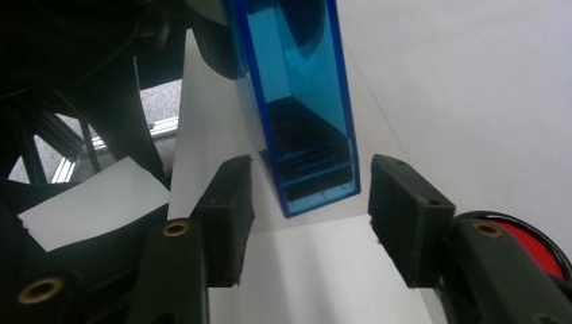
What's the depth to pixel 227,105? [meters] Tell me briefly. I'd say 0.308 meters.
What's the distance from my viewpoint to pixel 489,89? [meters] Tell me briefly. Roughly 0.259 meters.
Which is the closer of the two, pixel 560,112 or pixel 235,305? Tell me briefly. Pixel 235,305 is nearer.
